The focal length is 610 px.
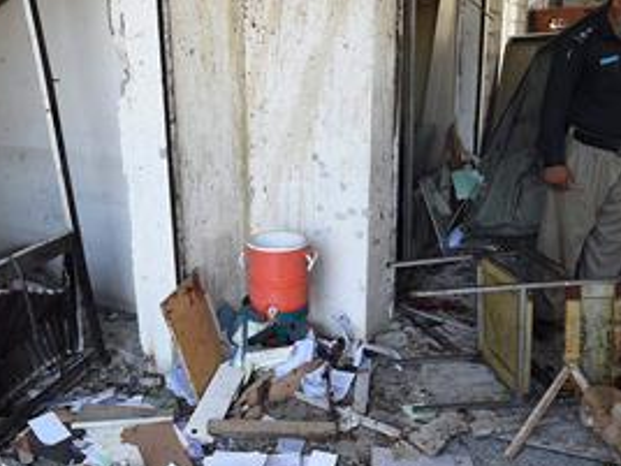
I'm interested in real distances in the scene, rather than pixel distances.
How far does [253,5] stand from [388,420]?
74.6 inches

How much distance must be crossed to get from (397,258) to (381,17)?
1341 mm

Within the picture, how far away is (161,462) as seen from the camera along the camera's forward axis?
7.15ft

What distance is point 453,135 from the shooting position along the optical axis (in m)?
4.30

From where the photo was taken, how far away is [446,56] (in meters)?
4.27

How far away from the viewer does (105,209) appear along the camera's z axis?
3349 mm

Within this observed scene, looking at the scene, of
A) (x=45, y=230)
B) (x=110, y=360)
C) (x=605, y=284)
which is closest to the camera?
(x=605, y=284)

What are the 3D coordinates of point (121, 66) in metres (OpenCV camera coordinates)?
(-0.79, -0.69, 2.42)

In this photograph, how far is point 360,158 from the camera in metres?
2.80

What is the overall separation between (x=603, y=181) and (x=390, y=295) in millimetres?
1141

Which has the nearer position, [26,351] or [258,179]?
[26,351]

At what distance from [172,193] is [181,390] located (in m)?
0.85

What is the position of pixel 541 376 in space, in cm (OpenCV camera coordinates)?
(97, 61, 280)

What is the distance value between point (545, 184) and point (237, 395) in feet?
6.48

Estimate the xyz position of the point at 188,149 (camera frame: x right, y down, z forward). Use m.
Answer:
(-0.54, -0.37, 2.59)

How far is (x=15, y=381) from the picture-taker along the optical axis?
2440mm

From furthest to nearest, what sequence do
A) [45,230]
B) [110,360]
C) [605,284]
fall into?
[45,230] > [110,360] > [605,284]

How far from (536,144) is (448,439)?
5.69 ft

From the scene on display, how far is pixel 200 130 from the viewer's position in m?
2.64

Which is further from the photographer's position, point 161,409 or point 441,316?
point 441,316

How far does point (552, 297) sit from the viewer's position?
3257 millimetres

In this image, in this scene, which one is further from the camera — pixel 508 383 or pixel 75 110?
pixel 75 110

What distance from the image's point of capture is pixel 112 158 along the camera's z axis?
3226mm
